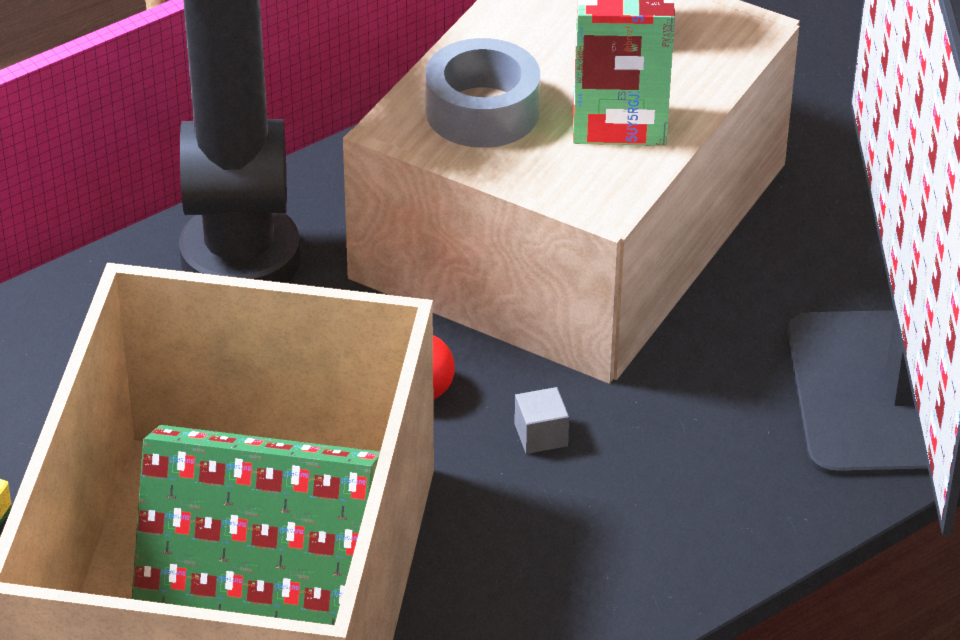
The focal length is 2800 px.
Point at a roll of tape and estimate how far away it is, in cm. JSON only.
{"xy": [482, 112], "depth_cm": 269.5}
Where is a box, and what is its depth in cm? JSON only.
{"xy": [248, 523], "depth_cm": 246.1}
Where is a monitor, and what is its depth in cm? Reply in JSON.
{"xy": [922, 265], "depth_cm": 250.4}
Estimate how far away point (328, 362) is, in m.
2.573
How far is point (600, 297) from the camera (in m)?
2.681
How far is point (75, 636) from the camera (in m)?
2.279
